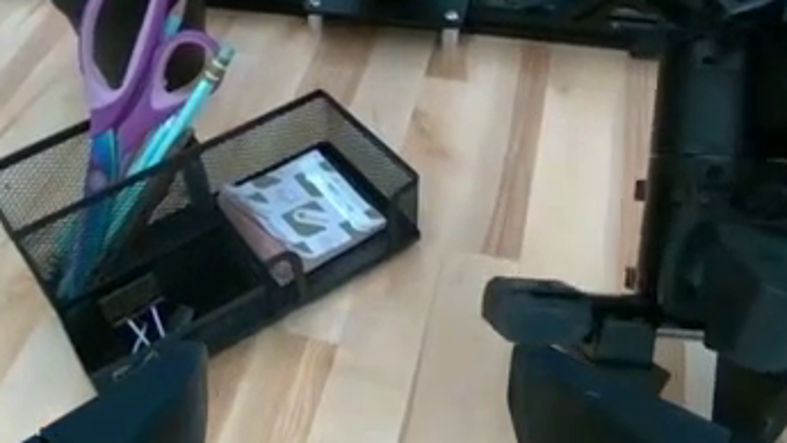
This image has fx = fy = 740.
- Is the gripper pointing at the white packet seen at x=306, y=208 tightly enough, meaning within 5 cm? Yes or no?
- no
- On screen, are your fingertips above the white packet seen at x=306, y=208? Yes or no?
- No.
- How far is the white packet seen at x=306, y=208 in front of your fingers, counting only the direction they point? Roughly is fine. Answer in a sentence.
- I'd say 34 cm.
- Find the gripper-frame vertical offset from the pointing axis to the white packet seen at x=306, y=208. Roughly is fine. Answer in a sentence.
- Go 7 cm down.
